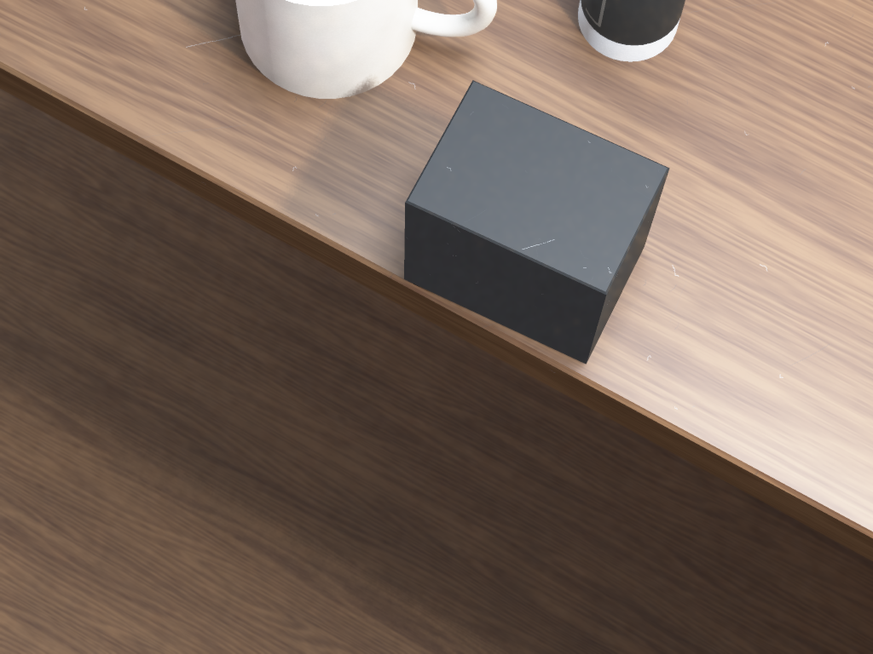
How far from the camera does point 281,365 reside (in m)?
1.53

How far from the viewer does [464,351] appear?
1.53 metres

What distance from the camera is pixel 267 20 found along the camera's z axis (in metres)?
0.78

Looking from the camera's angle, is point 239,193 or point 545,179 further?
point 239,193

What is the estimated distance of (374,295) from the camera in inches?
61.00

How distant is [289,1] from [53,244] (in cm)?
84.6

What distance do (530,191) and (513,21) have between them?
14.9 centimetres

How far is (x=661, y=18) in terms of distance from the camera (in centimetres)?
81.2

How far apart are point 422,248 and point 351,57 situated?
100mm

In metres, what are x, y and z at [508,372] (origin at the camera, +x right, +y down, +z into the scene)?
(0.060, 0.038, 1.528)

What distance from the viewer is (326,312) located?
60.76 inches

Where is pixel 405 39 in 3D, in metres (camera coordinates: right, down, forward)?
(-0.014, -0.129, 0.825)

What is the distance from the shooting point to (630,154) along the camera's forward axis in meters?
0.74

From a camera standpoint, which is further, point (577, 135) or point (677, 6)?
point (677, 6)

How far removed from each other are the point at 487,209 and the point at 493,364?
0.81 meters

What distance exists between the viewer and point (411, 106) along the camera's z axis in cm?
83.4

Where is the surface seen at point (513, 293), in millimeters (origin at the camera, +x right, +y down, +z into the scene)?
(32, -14, 758)

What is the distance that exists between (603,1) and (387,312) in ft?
2.48

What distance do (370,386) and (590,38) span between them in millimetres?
713

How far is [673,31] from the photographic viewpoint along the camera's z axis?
0.84 m

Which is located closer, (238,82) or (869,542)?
(869,542)
